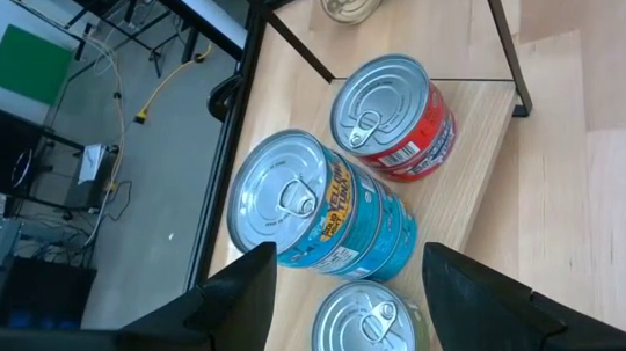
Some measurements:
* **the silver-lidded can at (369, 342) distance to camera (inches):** 10.2
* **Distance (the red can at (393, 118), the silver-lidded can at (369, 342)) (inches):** 6.3
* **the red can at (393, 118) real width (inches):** 4.0
